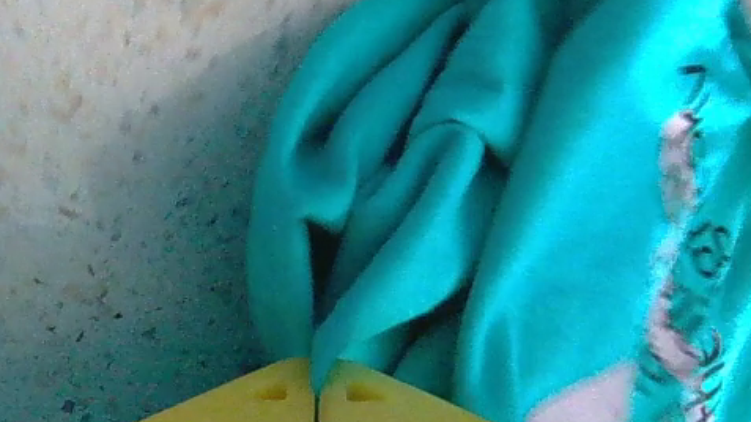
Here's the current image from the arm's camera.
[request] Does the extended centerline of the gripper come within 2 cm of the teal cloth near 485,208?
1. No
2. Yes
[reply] 1.
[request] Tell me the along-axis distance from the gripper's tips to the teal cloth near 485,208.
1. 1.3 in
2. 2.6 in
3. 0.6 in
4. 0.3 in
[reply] 1.
